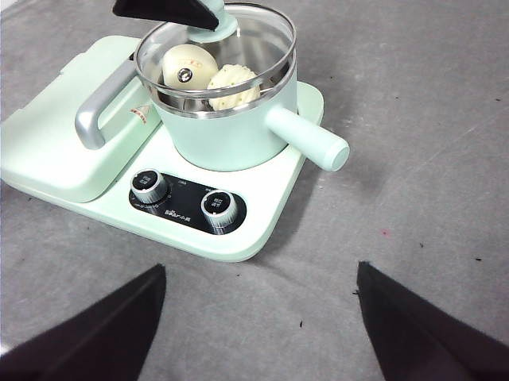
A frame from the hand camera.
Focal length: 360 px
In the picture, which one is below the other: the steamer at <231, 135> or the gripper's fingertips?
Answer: the gripper's fingertips
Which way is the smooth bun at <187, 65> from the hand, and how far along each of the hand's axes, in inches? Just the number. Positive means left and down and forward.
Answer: 3.0, -2.3, 11.4
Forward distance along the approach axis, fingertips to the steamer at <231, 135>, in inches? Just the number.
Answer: 9.3
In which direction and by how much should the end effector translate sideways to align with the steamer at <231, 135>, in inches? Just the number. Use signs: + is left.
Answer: 1.1
